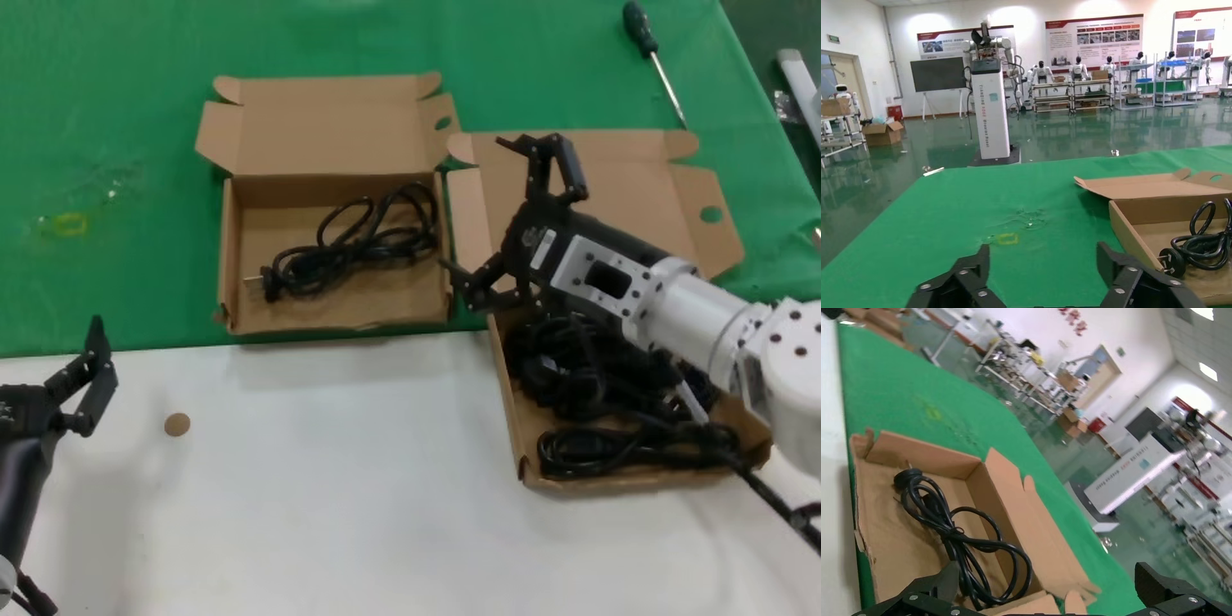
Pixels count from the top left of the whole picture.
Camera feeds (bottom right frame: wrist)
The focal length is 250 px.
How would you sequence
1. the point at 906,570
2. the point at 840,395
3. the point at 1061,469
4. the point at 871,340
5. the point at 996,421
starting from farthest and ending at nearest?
the point at 1061,469 > the point at 996,421 > the point at 871,340 > the point at 840,395 > the point at 906,570

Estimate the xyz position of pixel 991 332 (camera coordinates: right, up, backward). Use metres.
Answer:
(-0.700, 2.518, -4.806)

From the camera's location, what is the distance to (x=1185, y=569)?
401.4cm

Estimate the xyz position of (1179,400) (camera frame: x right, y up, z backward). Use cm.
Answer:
(373.9, 156.0, -611.6)

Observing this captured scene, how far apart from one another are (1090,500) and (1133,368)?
5075mm

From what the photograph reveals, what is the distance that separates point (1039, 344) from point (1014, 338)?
0.674 meters

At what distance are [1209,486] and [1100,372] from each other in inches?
137.65

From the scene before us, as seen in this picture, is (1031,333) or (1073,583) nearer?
(1073,583)

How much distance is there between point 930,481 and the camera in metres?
0.351

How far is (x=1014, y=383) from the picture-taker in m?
4.863

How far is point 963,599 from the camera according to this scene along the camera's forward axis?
0.288 metres

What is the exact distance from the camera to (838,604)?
0.218 m

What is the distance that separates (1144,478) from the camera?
2.234 m

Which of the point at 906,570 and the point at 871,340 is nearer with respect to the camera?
the point at 906,570

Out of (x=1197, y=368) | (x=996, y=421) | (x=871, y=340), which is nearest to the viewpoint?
(x=871, y=340)

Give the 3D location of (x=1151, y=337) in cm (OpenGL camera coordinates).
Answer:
(292.8, 298.5, -587.4)

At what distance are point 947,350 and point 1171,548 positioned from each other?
5044mm

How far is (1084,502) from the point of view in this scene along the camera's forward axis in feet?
7.634

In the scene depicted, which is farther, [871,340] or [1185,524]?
[1185,524]

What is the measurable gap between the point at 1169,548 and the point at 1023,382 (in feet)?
13.219

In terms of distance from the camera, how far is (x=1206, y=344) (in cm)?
517.7

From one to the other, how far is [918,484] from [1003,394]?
4104 millimetres

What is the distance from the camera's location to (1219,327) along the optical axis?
4.553 m
